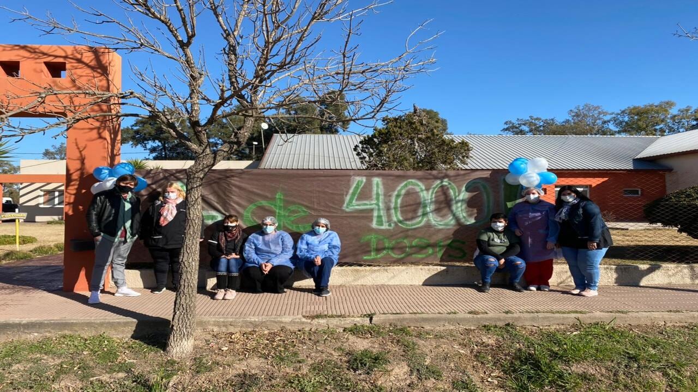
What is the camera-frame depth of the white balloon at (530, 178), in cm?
587.5
